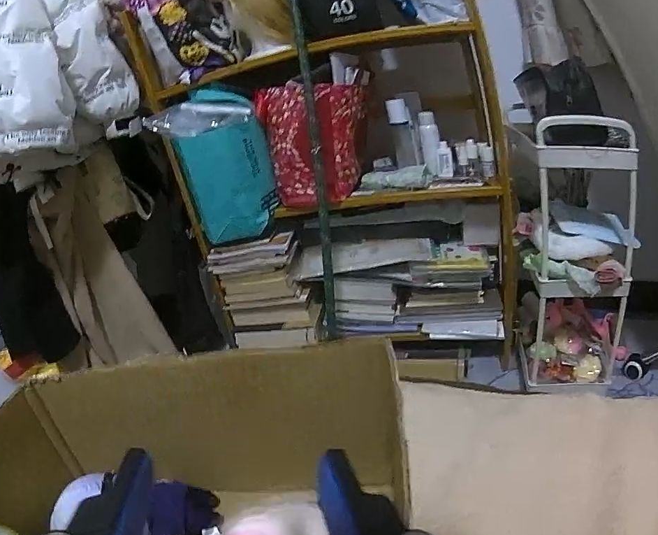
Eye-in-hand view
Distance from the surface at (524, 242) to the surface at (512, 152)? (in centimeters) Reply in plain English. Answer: I'd say 19.0 cm.
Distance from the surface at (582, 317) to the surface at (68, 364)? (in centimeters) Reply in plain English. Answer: I'd say 131.4 cm.
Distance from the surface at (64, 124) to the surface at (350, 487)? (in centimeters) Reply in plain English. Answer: I'd say 78.1 cm.
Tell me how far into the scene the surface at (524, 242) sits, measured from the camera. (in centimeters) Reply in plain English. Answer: The camera is 82.4 cm from the surface at (524, 242).
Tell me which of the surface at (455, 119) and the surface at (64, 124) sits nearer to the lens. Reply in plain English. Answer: The surface at (64, 124).
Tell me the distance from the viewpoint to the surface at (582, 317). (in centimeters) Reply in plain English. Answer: Looks like 97.3 cm.
